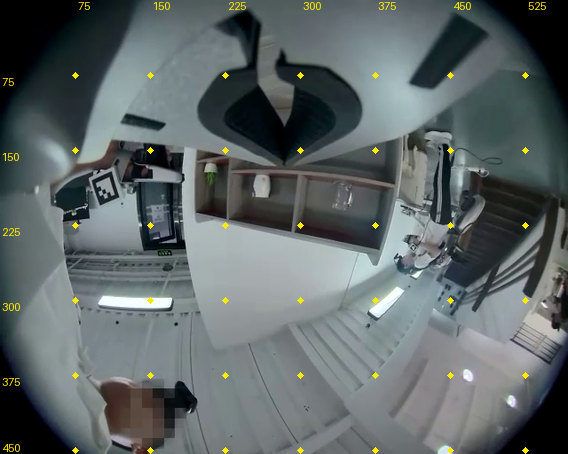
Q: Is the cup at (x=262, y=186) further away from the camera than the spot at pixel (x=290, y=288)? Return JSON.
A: {"value": false}
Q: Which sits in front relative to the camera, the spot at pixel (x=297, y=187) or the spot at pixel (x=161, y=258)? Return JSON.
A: {"value": "spot at pixel (x=297, y=187)"}
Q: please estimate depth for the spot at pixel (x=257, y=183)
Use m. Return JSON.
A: {"value_m": 0.53}
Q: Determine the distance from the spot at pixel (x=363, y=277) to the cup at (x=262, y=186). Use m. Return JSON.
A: {"value_m": 2.43}
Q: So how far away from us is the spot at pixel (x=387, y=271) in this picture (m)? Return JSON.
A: {"value_m": 2.75}
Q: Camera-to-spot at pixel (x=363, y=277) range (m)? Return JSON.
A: {"value_m": 2.13}
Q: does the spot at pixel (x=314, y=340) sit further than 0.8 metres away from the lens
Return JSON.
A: {"value": true}
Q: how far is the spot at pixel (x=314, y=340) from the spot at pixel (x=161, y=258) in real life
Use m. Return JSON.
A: {"value_m": 3.67}
